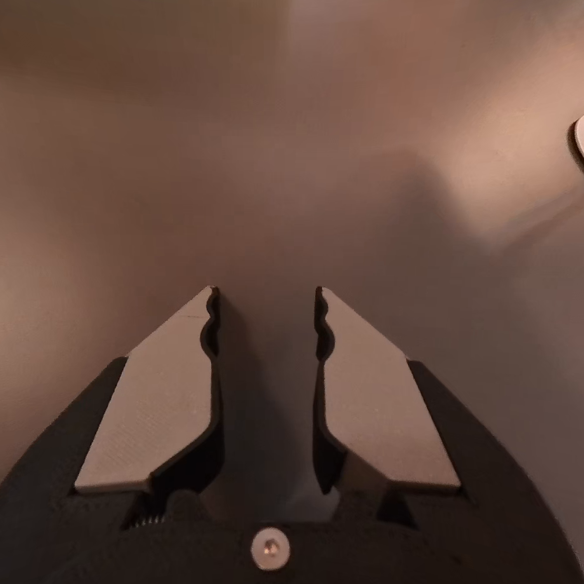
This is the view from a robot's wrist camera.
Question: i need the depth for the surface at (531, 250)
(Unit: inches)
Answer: approx. 8.9 inches

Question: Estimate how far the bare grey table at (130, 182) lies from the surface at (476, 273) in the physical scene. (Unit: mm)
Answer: approx. 195 millimeters

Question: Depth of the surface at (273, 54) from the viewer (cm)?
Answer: approx. 21.0 centimeters

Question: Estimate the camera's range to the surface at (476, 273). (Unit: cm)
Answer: approx. 20.5 centimeters

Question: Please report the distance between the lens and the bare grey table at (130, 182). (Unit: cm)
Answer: approx. 15.7 centimeters

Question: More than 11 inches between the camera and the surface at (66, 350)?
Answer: no

